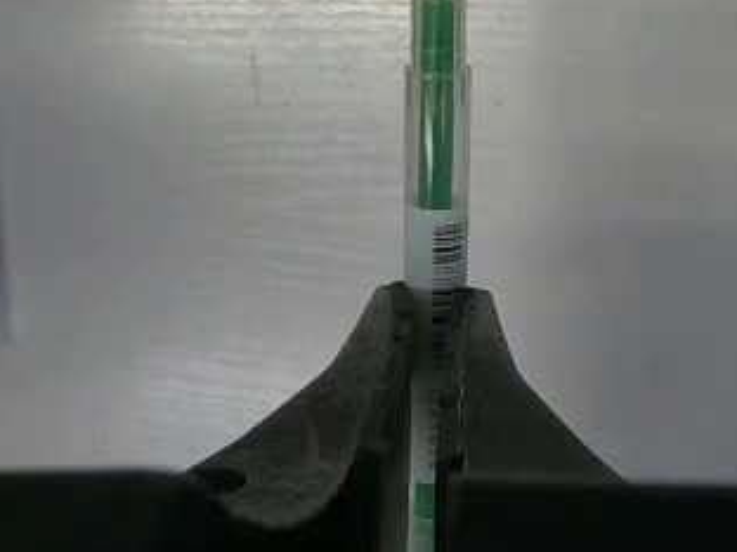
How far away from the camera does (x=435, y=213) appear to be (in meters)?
0.14

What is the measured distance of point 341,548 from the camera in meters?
0.06

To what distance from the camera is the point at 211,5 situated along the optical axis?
22.1 cm

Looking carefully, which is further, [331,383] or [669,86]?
[669,86]

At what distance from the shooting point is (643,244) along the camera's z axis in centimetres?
21.0

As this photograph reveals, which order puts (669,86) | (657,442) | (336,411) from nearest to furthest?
(336,411), (669,86), (657,442)

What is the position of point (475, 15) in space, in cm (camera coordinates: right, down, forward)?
(2.5, -5.9, 20.6)

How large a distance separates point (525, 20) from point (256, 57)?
0.07m

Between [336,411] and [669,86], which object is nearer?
[336,411]

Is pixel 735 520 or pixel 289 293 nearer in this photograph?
pixel 735 520

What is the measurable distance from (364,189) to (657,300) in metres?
0.07

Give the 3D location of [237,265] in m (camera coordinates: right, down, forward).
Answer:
(-0.032, -0.003, 0.237)

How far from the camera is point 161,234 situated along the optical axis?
0.24 metres

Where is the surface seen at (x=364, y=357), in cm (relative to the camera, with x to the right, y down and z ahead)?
(0.0, 1.0, 11.2)

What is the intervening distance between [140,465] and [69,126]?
9.1 centimetres

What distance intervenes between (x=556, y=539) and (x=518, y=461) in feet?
0.16

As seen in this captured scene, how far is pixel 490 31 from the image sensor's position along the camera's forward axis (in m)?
0.21

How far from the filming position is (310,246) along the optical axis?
231 millimetres

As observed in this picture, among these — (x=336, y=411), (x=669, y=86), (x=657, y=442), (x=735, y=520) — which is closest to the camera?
(x=735, y=520)

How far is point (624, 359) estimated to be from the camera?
219 millimetres

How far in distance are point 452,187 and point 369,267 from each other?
9.2 centimetres

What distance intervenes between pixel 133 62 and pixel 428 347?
0.472 feet

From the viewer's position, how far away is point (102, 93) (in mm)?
234
